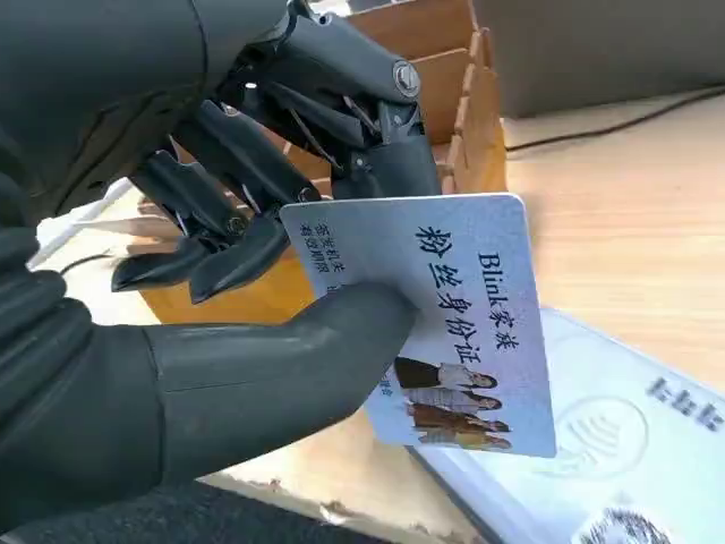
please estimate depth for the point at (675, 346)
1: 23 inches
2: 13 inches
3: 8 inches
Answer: 3: 8 inches
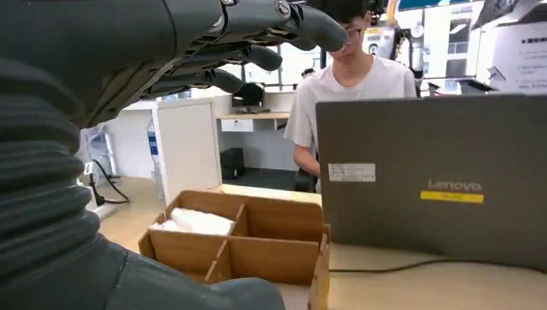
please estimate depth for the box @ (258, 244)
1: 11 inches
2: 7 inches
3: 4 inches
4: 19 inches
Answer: 1: 11 inches
